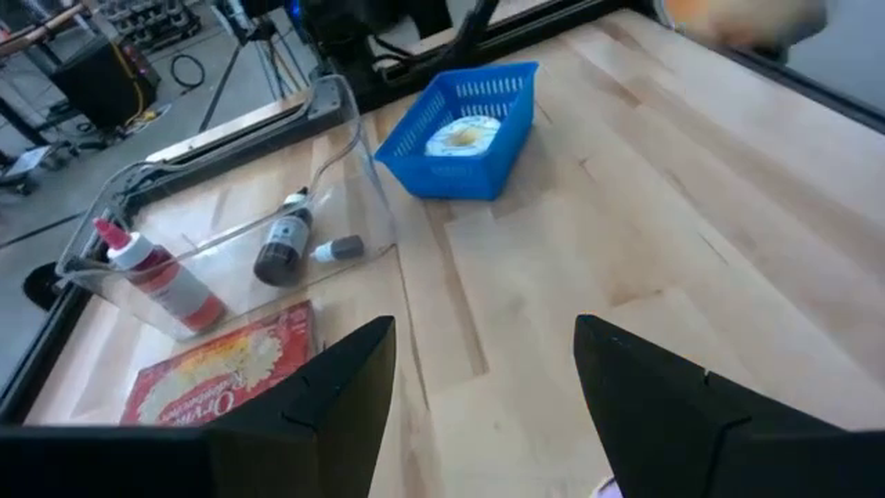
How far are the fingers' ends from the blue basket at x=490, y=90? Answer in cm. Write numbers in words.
Forty centimetres

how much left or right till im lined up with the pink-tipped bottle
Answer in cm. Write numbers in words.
Left by twenty-four centimetres

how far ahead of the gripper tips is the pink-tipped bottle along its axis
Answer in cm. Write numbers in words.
Twenty-two centimetres

